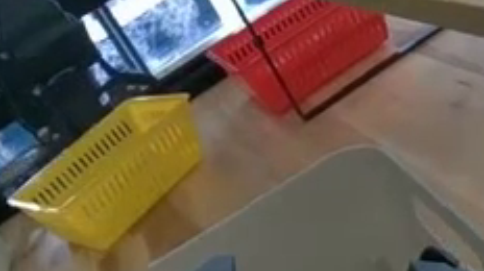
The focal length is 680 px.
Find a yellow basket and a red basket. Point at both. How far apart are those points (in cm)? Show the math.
Yellow basket: pixel (88, 196), depth ≈ 53.5 cm
Red basket: pixel (320, 36), depth ≈ 58.0 cm
Difference in the image plane ≈ 23.2 cm
Depth difference = 58.0 - 53.5 = 4.5 cm
Straight-line distance = √(difference in the image plane² + depth difference²) = √(23.2² + 4.5²) = 23.6 cm
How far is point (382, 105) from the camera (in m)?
0.518
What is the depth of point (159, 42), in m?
2.852
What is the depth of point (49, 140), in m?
0.735
